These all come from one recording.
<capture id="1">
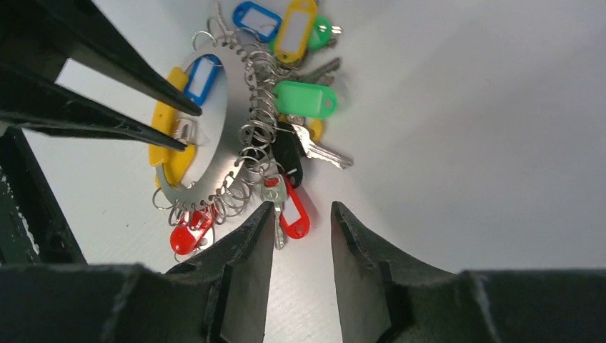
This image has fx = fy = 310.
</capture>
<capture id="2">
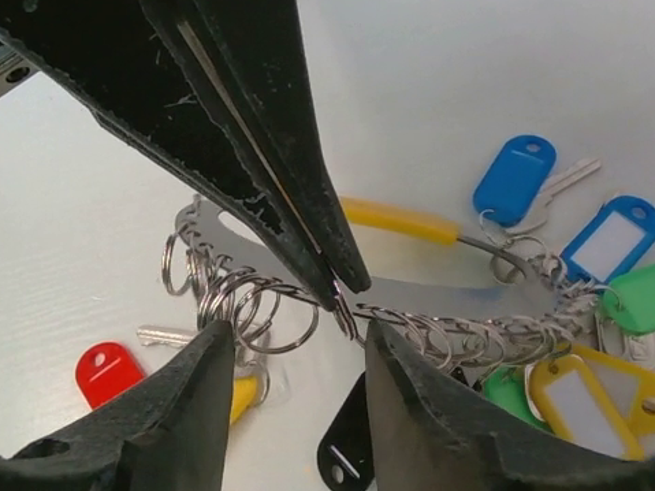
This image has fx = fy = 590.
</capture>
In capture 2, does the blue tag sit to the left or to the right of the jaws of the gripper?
right
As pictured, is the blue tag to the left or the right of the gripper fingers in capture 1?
left
